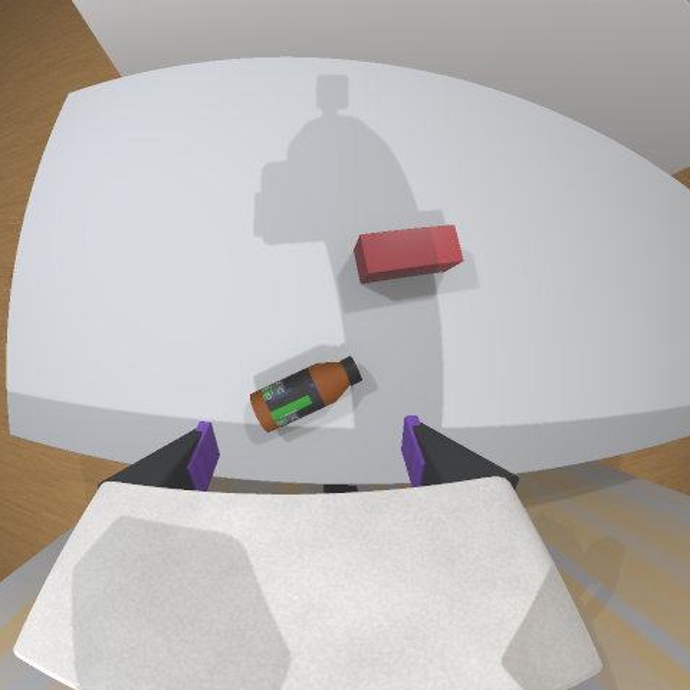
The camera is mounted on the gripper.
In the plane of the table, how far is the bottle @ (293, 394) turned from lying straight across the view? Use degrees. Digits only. 25
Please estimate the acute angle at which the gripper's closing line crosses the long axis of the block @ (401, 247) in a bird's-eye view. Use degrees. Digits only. 8
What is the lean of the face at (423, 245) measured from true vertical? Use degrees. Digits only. 90
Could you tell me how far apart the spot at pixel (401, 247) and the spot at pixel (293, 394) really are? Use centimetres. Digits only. 18.6
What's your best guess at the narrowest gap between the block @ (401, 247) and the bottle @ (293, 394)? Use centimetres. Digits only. 8.4
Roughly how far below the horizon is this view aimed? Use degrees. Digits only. 84
